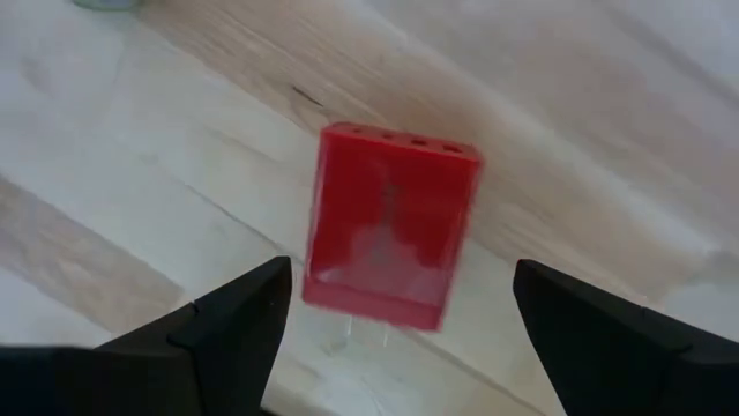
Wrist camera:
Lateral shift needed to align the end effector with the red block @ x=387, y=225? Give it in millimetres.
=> My estimate is 6 mm to the left.
